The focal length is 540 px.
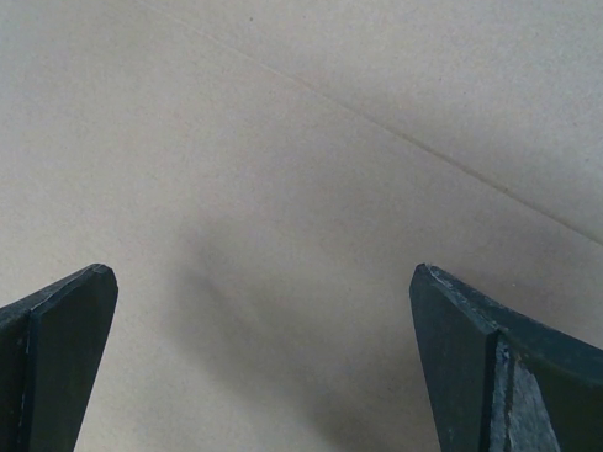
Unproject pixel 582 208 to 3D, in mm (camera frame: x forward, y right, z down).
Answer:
(141, 73, -5)

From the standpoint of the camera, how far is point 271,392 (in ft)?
0.565

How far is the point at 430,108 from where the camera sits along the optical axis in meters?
0.157

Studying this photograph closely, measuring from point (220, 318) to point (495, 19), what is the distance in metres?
0.125

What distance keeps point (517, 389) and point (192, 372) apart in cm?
12.3

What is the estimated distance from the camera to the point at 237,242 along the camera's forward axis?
0.179 meters

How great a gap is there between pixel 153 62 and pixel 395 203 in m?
0.105

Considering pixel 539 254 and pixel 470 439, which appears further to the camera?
pixel 539 254

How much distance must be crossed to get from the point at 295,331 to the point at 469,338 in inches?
2.90

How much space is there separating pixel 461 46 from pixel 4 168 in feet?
0.616

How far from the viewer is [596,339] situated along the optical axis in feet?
0.455

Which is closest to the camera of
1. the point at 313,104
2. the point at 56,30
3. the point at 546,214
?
the point at 546,214

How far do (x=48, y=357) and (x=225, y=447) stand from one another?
88mm

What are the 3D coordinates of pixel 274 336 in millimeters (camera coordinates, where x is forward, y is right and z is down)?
(172, -9, 36)

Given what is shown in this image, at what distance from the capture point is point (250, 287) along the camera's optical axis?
0.176 metres

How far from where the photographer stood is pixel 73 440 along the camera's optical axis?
121 millimetres

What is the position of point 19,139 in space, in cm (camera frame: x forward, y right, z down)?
(22.0, -11.9, -3.6)

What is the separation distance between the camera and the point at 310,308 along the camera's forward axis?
0.168m

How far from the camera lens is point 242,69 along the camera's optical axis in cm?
18.1

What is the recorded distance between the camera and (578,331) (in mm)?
140

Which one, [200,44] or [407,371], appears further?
[200,44]

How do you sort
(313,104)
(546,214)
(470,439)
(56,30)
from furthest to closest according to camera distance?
(56,30) → (313,104) → (546,214) → (470,439)
